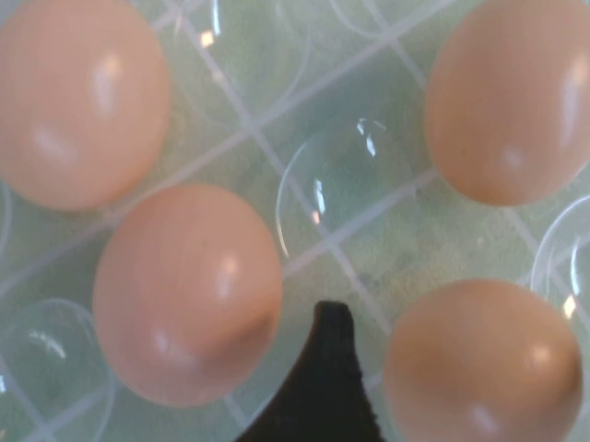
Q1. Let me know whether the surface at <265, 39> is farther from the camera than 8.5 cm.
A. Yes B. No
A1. A.

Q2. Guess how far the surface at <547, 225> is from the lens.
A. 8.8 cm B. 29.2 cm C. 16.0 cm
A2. C.

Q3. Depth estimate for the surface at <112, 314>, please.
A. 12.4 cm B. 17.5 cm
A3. A.

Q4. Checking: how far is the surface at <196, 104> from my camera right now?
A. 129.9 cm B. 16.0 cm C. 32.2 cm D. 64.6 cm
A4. B.

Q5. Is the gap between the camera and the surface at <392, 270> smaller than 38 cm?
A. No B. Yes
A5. B.

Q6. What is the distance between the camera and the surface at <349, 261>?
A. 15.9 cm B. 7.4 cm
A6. A.

